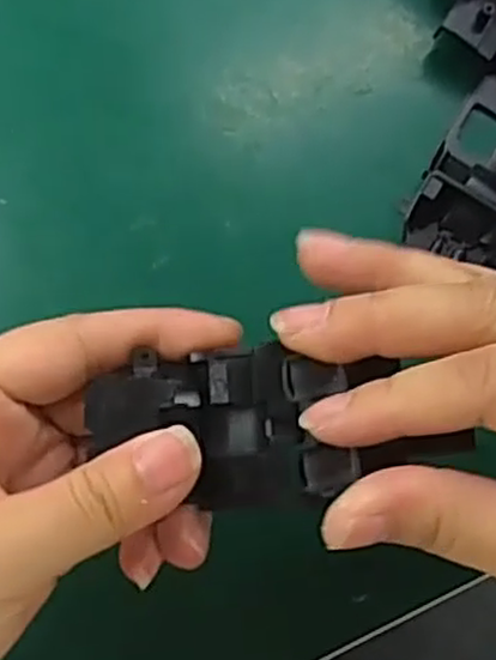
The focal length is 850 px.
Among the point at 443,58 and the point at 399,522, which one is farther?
the point at 443,58

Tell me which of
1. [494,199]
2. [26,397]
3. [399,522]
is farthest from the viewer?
[494,199]

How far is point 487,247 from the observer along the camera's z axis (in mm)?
279

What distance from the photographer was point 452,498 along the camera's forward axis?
0.189 metres

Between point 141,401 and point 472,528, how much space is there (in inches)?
3.45

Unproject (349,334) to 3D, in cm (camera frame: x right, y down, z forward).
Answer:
(2.4, 0.1, 20.1)

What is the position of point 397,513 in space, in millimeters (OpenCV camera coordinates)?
(34, 41, 187)

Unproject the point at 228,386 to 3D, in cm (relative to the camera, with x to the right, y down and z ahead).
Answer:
(-0.5, 1.4, 21.6)

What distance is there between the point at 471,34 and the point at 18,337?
0.180 meters

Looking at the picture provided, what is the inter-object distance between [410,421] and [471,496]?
0.022 m

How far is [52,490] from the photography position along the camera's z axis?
19.4 centimetres

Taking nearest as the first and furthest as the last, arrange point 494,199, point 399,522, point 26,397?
point 399,522 < point 26,397 < point 494,199

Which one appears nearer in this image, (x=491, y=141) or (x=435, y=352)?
(x=435, y=352)

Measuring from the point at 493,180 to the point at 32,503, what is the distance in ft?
0.611

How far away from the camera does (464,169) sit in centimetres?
28.8

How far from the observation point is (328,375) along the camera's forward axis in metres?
0.214

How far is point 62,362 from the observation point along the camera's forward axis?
8.64 inches

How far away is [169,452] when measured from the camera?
0.660 ft

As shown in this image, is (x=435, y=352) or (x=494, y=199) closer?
(x=435, y=352)

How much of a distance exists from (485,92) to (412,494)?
170 millimetres

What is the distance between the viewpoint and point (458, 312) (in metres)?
0.194

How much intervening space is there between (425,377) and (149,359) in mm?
75

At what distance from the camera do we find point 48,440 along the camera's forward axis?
23.0 cm
